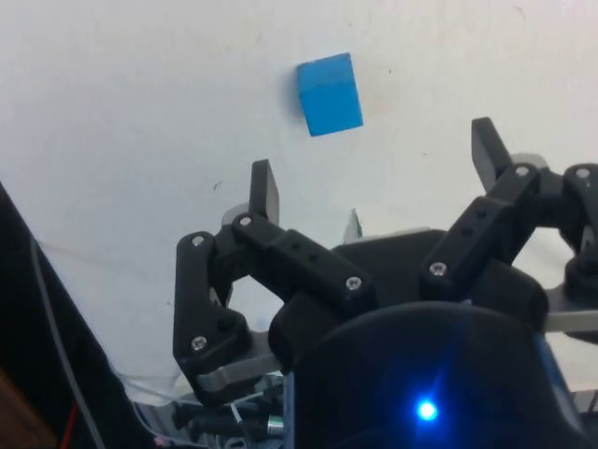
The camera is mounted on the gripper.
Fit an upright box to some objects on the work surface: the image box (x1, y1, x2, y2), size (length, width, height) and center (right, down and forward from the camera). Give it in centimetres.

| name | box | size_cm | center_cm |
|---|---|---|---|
| blue cube | [297, 53, 363, 137] | [5.1, 4.9, 5.1] | [2.8, -12.1, 52.1] |

